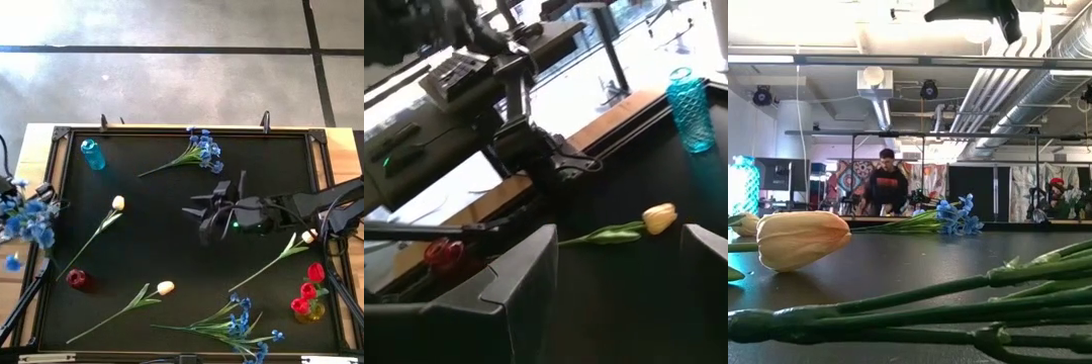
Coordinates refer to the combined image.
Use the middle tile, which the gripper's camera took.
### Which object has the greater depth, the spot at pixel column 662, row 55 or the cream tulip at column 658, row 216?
I'd go with the spot at pixel column 662, row 55.

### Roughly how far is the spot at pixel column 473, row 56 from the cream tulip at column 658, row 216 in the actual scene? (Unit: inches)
Estimated: 30.0 inches.

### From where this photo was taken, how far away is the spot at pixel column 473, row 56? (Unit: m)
Roughly 0.971 meters from the viewpoint.

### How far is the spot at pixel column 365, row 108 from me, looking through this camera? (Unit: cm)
Looks like 295.8 centimeters.

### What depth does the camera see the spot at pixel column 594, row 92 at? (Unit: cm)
I'd estimate 296.0 centimeters.

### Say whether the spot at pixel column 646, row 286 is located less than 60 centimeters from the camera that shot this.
Yes

